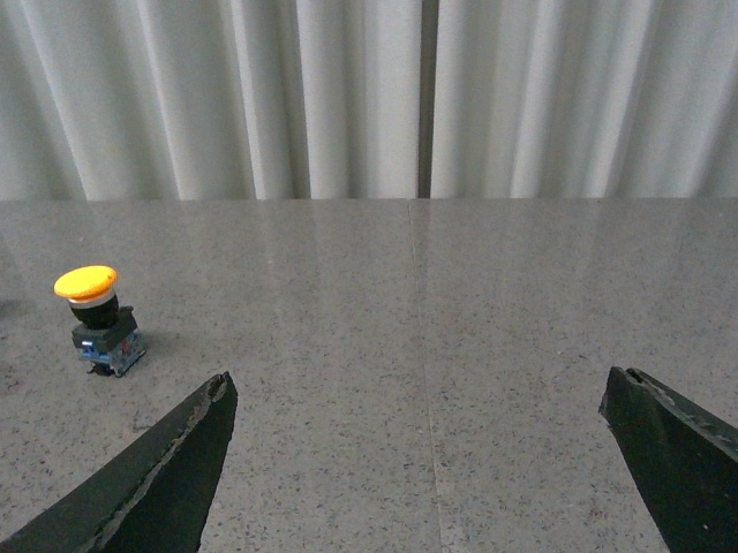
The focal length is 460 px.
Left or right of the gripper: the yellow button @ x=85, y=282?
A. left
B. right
A
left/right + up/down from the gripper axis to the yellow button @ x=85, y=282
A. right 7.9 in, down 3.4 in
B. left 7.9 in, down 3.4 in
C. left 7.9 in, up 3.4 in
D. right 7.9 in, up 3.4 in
B
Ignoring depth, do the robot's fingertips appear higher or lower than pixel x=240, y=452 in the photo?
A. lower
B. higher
B
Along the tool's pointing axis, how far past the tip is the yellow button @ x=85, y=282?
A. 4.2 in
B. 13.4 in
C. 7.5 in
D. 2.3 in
C
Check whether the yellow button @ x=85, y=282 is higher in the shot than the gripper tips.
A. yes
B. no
A
